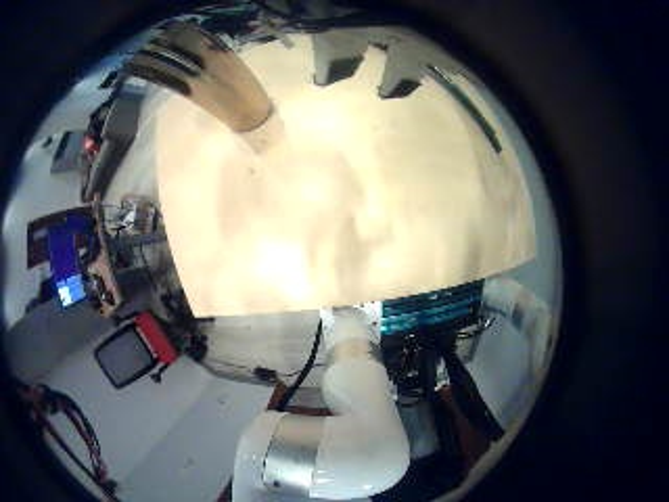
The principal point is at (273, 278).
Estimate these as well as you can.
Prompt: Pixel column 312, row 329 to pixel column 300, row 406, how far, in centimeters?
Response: Approximately 87.6 centimeters.

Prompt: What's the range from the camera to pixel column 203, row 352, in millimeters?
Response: Approximately 1690 millimeters.

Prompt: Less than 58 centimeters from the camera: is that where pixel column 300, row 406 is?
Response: No.

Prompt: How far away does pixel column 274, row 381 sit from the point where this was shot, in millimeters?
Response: Approximately 1520 millimeters.

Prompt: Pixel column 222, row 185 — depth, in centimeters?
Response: Approximately 29.4 centimeters.

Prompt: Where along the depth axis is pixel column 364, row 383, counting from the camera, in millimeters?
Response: Approximately 147 millimeters.

